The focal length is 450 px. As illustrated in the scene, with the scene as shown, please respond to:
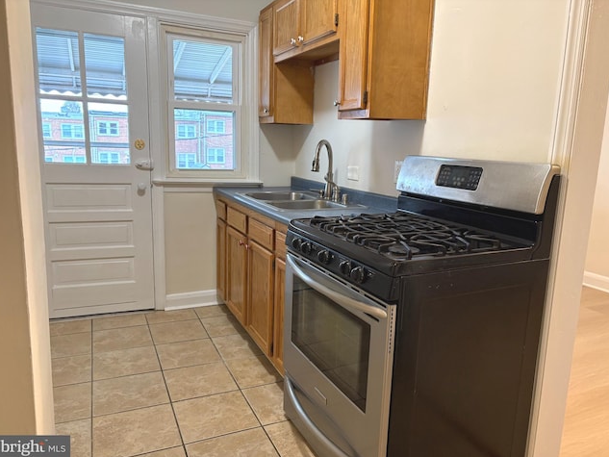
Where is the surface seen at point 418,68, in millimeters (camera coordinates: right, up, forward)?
(521, 733, 2069)

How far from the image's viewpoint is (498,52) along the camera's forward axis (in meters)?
1.72

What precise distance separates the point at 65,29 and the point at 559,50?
9.26 ft

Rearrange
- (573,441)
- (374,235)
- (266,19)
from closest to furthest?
(374,235)
(573,441)
(266,19)

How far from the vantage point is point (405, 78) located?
2.06 metres

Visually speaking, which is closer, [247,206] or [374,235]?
[374,235]

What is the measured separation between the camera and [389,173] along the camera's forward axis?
2.44 meters

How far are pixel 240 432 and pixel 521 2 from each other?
205 cm

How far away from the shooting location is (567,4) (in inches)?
56.9

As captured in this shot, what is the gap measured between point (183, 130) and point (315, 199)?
1154mm

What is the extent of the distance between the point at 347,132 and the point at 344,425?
1801 mm

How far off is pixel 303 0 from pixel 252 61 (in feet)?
2.96

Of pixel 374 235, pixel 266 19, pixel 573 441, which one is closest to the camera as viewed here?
pixel 374 235

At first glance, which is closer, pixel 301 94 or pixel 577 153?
pixel 577 153

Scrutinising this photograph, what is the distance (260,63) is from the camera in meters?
3.29

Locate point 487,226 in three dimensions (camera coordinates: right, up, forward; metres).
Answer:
(0.67, 0.01, 1.66)

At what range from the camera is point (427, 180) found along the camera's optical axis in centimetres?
192

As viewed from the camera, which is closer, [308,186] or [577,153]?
[577,153]

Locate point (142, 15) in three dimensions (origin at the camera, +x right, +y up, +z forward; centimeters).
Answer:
(-109, 143, 303)

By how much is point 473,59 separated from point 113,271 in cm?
270

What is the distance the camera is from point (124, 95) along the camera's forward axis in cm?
308

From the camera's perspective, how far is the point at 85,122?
301cm

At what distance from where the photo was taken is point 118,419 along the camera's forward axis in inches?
81.0
